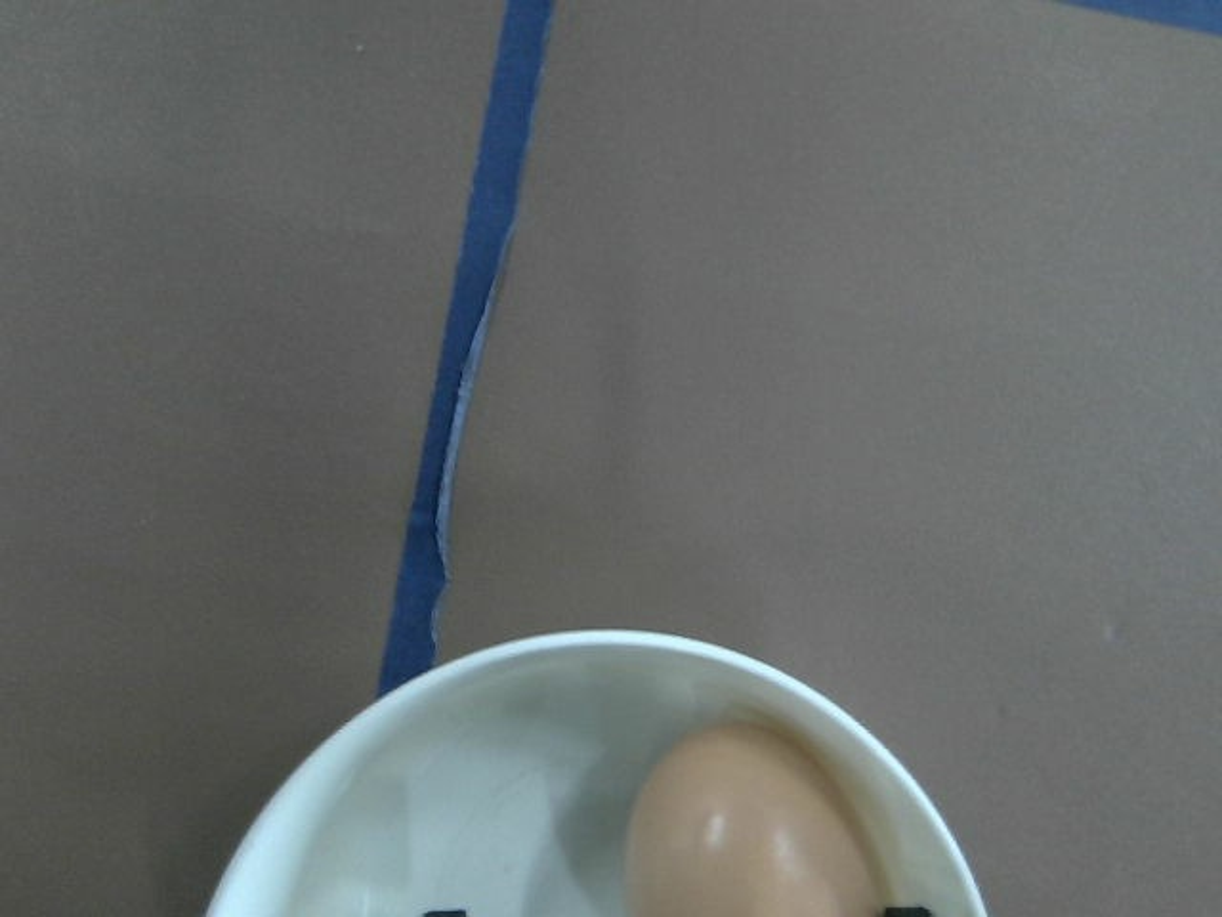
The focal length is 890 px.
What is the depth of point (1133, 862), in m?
0.18
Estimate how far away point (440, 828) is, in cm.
16.9
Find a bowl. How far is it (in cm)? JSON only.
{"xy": [478, 793], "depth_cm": 17.0}
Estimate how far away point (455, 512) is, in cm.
17.8
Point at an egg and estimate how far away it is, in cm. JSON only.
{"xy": [739, 830], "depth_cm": 15.0}
